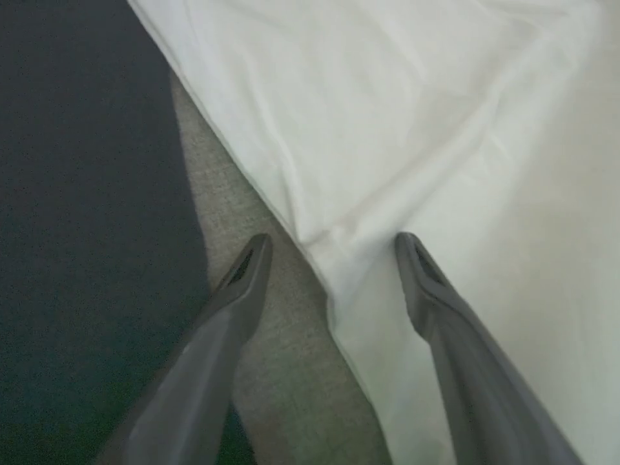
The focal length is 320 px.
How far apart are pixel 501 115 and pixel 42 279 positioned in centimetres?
17.8

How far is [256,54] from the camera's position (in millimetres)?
115

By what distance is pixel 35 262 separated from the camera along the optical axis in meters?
0.09

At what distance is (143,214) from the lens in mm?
102

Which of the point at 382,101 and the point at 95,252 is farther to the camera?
the point at 382,101

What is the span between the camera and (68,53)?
10.7 centimetres

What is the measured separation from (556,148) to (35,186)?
200mm

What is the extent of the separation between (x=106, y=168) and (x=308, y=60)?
0.267ft

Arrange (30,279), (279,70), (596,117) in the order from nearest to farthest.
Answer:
1. (30,279)
2. (279,70)
3. (596,117)

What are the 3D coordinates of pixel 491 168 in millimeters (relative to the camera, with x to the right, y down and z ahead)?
(75, -26, 127)

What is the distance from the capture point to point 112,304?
0.314 ft

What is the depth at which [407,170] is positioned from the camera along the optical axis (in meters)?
0.12

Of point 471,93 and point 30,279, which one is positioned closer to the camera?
point 30,279

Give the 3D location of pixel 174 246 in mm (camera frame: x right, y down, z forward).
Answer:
(-43, 4, 102)

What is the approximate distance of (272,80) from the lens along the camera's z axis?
0.374 ft

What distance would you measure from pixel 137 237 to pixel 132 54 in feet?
0.22

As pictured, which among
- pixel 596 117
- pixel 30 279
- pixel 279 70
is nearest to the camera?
pixel 30 279

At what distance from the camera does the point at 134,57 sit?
0.11 metres

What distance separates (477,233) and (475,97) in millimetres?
59

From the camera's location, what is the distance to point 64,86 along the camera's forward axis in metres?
0.10

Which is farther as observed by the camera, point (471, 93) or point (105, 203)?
point (471, 93)

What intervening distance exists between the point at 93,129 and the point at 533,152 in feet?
0.56

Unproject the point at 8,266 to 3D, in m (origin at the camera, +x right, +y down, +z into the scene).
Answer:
(-0.088, 0.010, 0.093)
